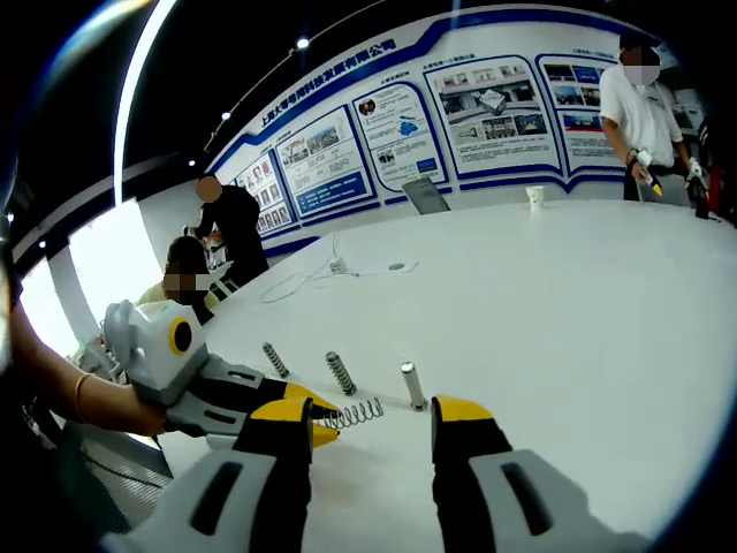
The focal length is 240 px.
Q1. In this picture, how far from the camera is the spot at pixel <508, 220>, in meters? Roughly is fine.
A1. Looks like 0.7 meters.

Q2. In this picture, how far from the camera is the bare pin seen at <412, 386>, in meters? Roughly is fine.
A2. Looks like 0.2 meters.

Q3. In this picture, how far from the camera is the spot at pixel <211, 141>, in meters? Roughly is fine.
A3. Looks like 2.9 meters.

